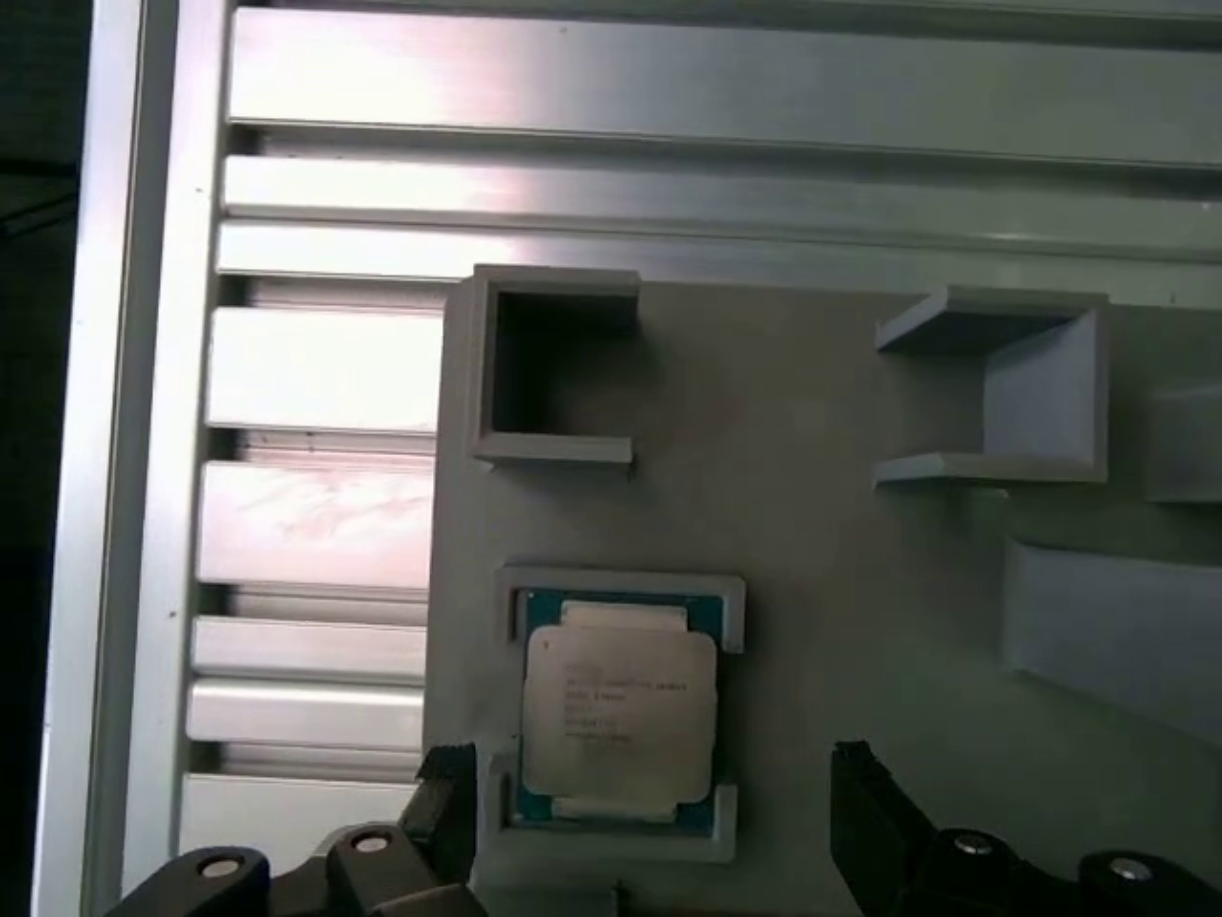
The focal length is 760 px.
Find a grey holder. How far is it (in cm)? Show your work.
Position in the image: (1041, 434)
Edge pixels: (990, 289), (990, 482)
Apparent size = 482 - 289 = 193 px
Physical size ≈ 3.9 cm
Distance from the camera = focal length × physical size / apparent size = 760 × 3.9 / 193 = 15.4 cm
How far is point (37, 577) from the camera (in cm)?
103.6
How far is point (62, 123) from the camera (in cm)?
106.6
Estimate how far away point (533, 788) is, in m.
0.169
